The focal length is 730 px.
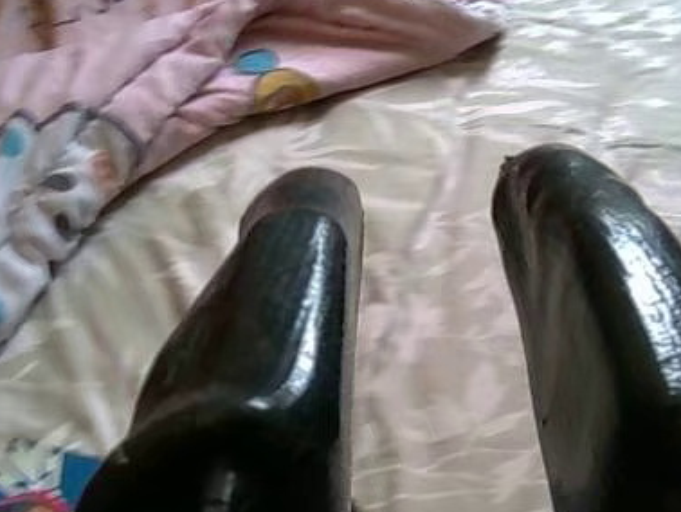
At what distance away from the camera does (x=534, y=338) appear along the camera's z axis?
0.088 m

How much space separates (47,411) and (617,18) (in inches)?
28.02

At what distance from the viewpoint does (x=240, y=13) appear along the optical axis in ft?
2.202

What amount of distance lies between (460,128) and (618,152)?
0.483ft

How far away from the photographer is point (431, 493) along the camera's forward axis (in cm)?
41.2

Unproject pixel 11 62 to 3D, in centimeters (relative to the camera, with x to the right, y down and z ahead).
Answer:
(-26.3, -15.4, 62.9)

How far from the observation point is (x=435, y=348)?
1.601 feet

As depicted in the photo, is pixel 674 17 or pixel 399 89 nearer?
pixel 399 89

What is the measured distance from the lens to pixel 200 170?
2.032 ft

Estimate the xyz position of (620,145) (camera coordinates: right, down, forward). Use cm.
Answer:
(26.0, -10.3, 65.3)

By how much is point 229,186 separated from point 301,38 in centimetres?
18.7

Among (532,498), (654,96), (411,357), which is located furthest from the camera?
(654,96)

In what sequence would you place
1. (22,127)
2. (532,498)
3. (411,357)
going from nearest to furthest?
(532,498), (411,357), (22,127)

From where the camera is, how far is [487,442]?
0.435m

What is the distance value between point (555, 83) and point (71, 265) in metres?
0.483

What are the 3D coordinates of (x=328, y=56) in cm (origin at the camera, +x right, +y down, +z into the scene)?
(-0.9, -18.6, 70.0)

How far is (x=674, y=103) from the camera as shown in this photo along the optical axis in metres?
0.698

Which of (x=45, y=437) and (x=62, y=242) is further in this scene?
(x=62, y=242)

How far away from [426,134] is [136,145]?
24.8 cm

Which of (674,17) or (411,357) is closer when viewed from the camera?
(411,357)

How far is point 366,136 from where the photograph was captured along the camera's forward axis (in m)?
0.660

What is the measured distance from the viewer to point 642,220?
0.242 ft

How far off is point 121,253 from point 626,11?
0.630 meters
